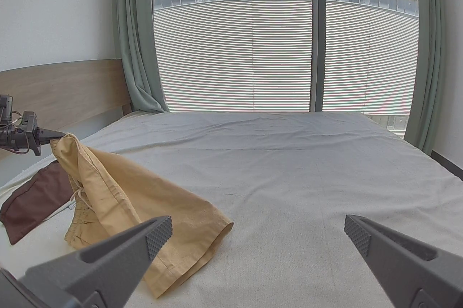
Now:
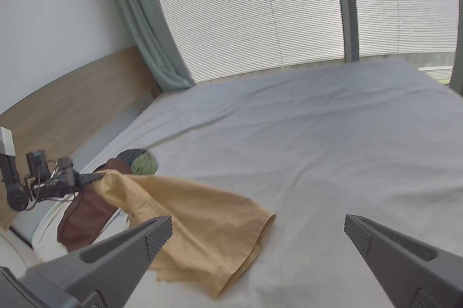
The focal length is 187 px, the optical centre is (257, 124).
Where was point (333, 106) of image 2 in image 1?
[291, 143]
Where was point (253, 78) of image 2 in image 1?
[223, 114]
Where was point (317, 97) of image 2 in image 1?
[279, 136]
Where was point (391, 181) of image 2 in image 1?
[336, 203]
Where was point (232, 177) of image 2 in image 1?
[189, 189]
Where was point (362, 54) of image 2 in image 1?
[326, 109]
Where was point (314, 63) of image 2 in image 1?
[281, 110]
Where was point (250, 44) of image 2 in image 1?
[226, 83]
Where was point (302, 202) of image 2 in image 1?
[251, 214]
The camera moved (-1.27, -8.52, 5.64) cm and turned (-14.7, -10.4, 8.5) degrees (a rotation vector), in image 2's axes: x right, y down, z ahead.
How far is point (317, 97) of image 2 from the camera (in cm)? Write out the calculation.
In image 1: (279, 136)
Lens distortion: small
With the camera's turn undone = (279, 136) rotated by (14.7, 10.4, -8.5) degrees = (313, 81)
Parallax in y = 81 - 97 = -16 px
Pixels from centre = 81 - 124 = -43 px
Depth = (focal length × move down - pixels from centre × move ahead) / parallax = (187 × (-8.52) - (-43) × 5.64) / (-16) = (-1593.24 - (-242.52)) / (-16) = -1350.72 / (-16) = 84.4 cm
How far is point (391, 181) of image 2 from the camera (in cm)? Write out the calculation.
In image 1: (336, 203)
Lens distortion: too large to triangulate
Depth ≈ 39.2 cm
